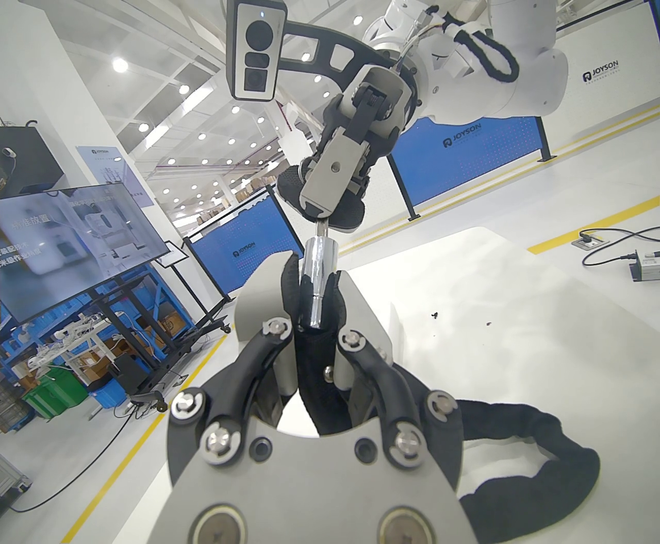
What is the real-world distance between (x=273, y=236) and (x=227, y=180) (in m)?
3.19

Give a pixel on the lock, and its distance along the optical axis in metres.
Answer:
[318,287], 0.119 metres

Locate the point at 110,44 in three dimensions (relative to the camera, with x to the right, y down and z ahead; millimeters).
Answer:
(-2483, -2809, 2641)

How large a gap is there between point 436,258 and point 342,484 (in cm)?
55.3

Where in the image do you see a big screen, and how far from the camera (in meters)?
(78, 241), 1.869 meters

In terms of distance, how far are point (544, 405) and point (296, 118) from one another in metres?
5.59

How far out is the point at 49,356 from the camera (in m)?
2.07

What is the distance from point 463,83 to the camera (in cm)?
22.0

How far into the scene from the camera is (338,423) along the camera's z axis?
106 millimetres

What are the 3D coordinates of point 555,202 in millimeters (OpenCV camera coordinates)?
(1692, -523, 1637)

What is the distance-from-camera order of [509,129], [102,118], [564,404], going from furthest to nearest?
[102,118]
[509,129]
[564,404]

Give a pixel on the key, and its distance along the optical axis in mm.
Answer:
[322, 228], 143 mm

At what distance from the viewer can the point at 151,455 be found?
1.39 m

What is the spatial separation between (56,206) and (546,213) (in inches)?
142.40

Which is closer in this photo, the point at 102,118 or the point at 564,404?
the point at 564,404

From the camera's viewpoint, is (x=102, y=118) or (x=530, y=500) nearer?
(x=530, y=500)

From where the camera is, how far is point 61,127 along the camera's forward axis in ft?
7.67

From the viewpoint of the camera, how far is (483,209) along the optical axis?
2.15m

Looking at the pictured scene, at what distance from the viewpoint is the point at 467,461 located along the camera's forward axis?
0.19 metres

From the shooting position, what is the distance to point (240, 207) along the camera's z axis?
11.256 ft
